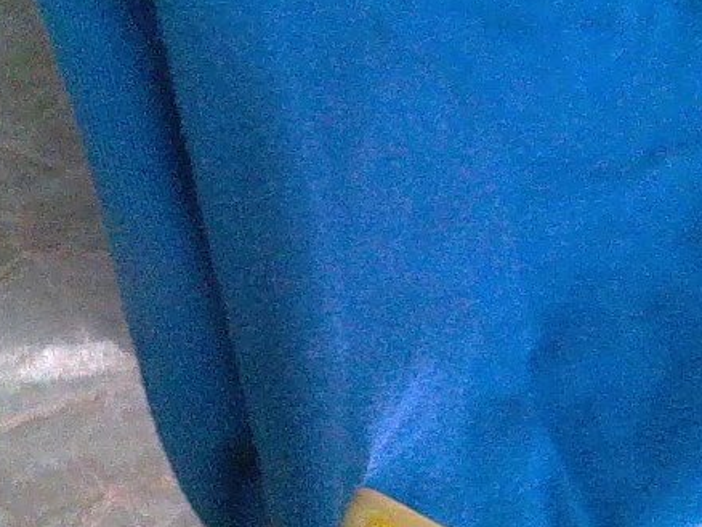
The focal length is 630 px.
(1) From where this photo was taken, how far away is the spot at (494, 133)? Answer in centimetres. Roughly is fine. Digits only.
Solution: 19
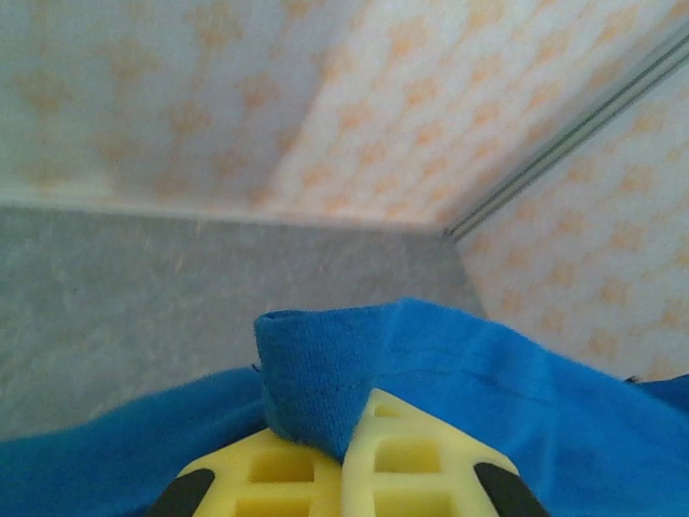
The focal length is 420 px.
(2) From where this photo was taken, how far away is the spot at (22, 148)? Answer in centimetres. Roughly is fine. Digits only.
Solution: 48
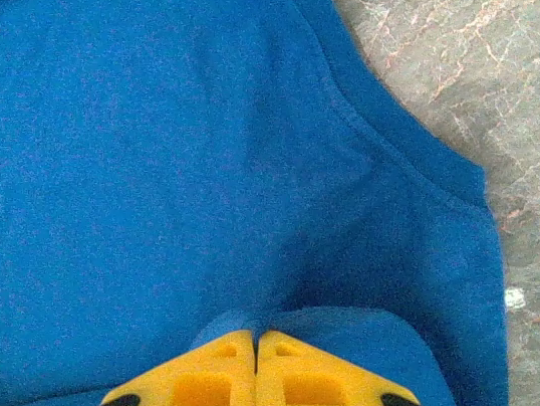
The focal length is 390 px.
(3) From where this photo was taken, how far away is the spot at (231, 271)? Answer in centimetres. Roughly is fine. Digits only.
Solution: 25
